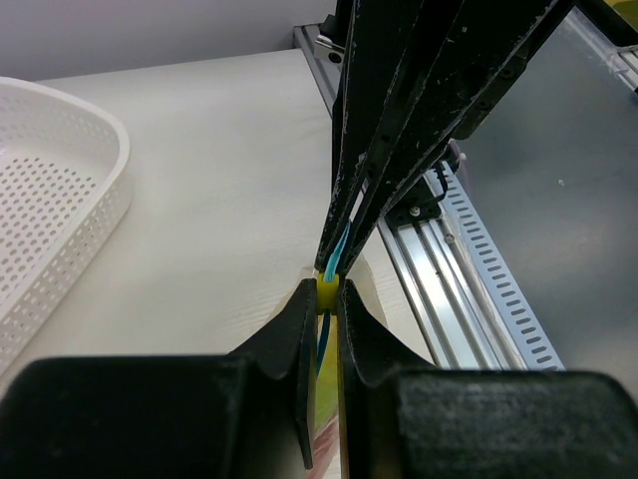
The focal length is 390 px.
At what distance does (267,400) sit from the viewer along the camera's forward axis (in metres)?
0.045

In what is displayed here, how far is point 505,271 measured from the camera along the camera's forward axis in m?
0.456

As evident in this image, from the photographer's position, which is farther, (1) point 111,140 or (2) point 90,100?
(2) point 90,100

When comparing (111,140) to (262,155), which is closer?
(111,140)

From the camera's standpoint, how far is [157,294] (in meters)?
0.409

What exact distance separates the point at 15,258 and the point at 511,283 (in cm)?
55.0

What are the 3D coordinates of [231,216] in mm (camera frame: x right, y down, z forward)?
(-110, -29, 464)

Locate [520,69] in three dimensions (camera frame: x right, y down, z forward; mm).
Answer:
(67, -58, 130)

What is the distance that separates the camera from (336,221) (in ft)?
0.444

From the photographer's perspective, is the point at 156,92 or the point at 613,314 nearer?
the point at 613,314

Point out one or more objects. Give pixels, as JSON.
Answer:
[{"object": "blue zip strip", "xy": [323, 339]}]

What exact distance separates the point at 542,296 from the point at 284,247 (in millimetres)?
303

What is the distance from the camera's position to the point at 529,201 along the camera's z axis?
513 mm

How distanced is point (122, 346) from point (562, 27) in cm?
88.4

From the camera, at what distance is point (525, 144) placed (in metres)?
0.564

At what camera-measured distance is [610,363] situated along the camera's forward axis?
414mm

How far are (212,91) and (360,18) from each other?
513mm

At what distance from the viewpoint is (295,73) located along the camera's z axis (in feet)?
1.971
